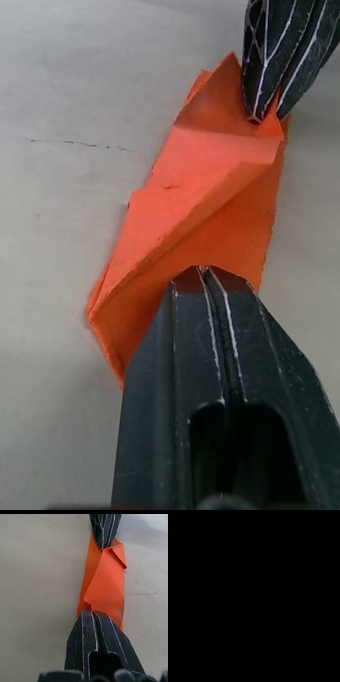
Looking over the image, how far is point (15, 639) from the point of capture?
0.287 ft

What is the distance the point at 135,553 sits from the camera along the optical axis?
0.154m

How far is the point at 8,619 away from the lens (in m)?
0.092

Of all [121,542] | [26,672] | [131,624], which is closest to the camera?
[26,672]

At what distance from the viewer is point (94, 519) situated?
132mm

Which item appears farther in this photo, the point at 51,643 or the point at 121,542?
the point at 121,542

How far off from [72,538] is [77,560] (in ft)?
0.095

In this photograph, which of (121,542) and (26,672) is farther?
(121,542)

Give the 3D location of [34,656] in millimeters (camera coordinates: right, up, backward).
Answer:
(-31, -37, -86)

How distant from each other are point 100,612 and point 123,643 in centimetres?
3.1

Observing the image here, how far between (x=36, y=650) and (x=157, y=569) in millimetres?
144

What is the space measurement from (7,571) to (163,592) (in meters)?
0.145

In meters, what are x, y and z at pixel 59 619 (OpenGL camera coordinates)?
(-0.018, -0.016, -0.100)

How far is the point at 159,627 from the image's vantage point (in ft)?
0.386

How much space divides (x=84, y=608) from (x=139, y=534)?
0.433 feet

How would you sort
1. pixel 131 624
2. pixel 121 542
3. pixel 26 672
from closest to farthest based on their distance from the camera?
pixel 26 672 → pixel 131 624 → pixel 121 542

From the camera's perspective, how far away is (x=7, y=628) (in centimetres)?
8.9

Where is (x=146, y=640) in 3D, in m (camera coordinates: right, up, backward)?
(0.050, -0.034, -0.110)

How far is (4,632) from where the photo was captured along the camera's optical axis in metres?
0.088

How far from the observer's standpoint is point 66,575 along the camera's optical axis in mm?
119

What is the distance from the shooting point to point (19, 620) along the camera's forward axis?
0.093 meters

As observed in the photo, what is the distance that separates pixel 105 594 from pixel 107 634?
0.050m

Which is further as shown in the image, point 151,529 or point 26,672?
point 151,529
